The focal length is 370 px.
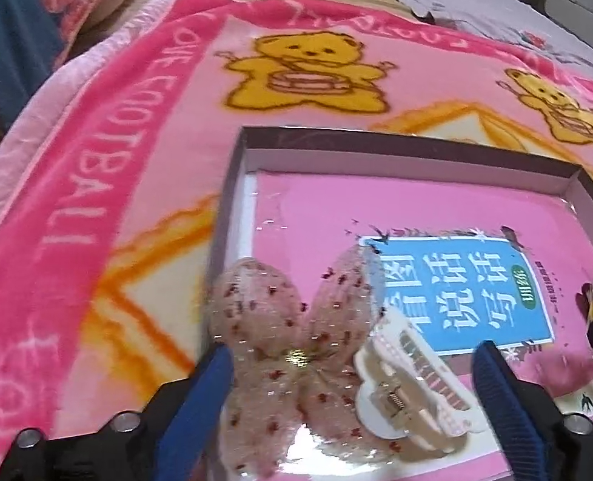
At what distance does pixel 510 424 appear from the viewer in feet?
0.240

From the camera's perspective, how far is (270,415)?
0.141m

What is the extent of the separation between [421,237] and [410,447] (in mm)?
139

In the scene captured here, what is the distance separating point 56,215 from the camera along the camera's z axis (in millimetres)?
235

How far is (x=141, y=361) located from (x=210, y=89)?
269 mm

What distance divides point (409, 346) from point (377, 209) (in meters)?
0.118

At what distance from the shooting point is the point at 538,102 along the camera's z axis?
0.423 m

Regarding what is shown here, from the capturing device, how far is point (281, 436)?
0.459 feet

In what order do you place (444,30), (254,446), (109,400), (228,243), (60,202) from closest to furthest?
1. (254,446)
2. (109,400)
3. (228,243)
4. (60,202)
5. (444,30)

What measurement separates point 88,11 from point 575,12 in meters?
2.325

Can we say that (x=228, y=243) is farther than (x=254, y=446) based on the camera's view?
Yes

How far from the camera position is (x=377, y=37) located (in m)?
0.472

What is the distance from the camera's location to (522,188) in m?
0.281

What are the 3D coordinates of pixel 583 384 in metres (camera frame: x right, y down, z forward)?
(0.177, 0.091, 0.170)

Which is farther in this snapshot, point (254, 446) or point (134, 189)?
point (134, 189)

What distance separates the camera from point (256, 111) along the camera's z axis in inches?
12.66

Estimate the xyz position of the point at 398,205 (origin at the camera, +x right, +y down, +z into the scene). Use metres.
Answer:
(0.071, -0.025, 0.257)

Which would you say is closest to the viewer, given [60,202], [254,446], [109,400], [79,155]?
[254,446]

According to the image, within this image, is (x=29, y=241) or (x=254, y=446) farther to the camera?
(x=29, y=241)

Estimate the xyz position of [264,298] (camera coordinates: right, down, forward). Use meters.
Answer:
(-0.014, 0.025, 0.159)

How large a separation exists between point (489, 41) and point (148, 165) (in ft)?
1.909

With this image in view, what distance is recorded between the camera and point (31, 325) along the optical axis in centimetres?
18.2

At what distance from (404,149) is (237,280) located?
0.561 feet
